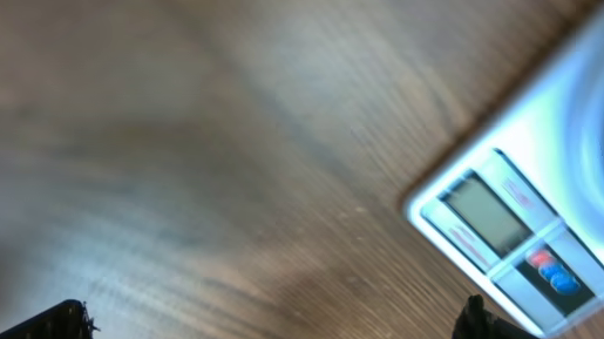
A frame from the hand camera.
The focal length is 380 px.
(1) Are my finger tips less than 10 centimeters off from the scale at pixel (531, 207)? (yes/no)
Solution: No.
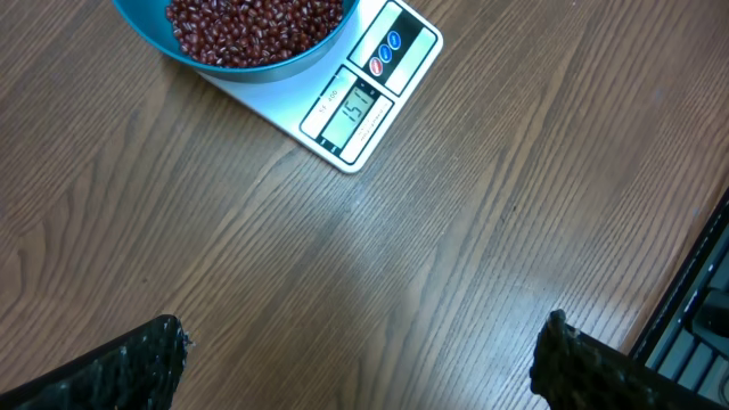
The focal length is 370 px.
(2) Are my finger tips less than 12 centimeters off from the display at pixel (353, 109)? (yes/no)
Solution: No.
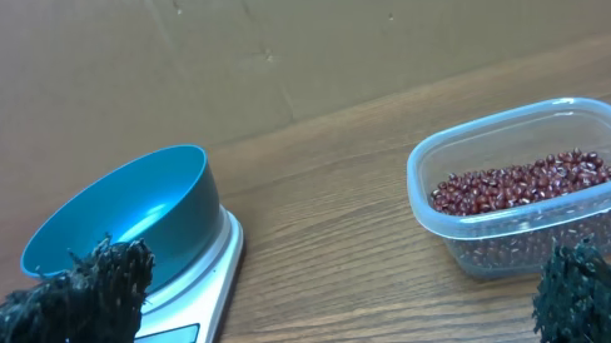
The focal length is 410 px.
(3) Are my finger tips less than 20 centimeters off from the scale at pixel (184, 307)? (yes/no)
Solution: No.
